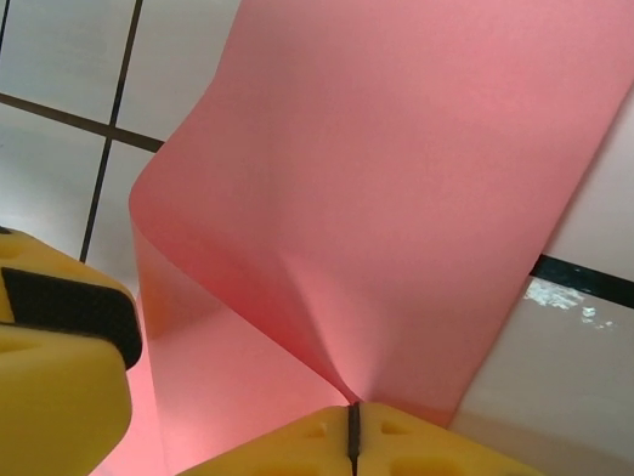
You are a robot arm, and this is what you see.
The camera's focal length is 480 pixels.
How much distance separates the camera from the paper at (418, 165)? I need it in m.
The depth is 0.093 m.
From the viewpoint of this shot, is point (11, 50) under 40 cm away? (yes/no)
yes
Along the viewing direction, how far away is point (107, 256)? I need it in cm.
15.6 cm from the camera.
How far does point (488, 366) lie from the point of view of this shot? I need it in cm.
Looks like 8.2 cm.
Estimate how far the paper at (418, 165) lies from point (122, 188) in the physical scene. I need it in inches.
Best guess: 4.0 in.
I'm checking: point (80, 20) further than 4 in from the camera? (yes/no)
yes
